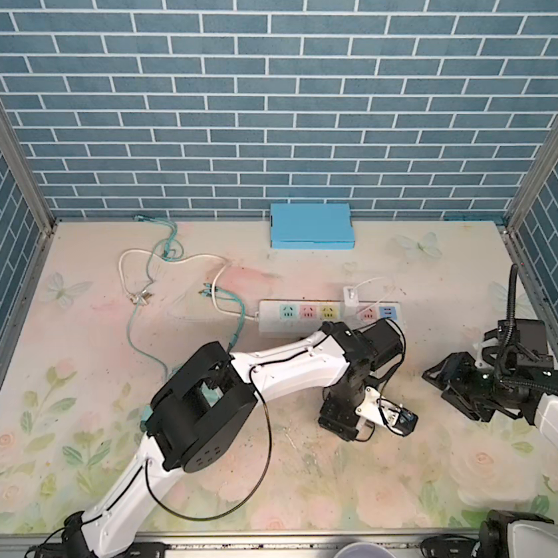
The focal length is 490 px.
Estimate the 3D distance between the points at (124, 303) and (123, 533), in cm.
53.5
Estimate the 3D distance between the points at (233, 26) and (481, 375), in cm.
73.8
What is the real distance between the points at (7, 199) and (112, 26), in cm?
47.0
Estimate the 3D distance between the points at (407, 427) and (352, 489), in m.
0.155
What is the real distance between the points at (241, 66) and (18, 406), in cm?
78.0
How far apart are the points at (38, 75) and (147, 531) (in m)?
0.871
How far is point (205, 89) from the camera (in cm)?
100.4
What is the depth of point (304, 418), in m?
0.911
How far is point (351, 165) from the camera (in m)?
1.155
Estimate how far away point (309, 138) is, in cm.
109.0
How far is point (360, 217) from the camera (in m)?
1.247
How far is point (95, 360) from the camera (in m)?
0.993
